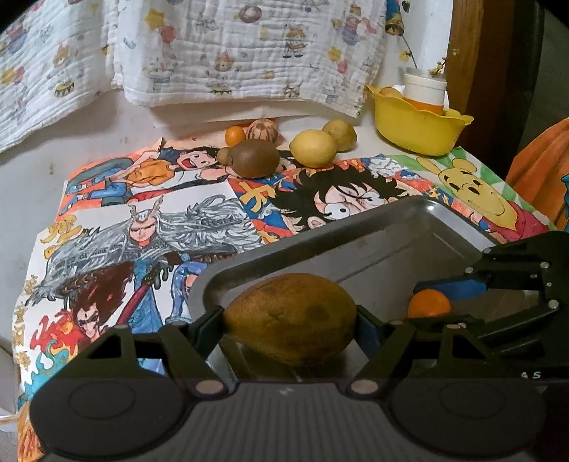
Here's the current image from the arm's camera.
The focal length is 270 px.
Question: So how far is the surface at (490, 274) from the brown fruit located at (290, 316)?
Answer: 148mm

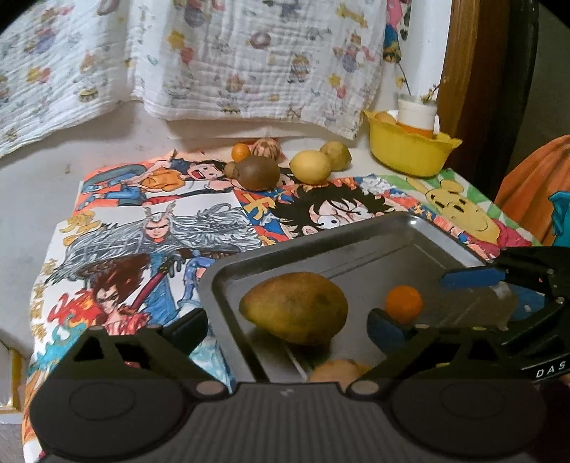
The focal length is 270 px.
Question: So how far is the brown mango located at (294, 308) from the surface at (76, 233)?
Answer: 266mm

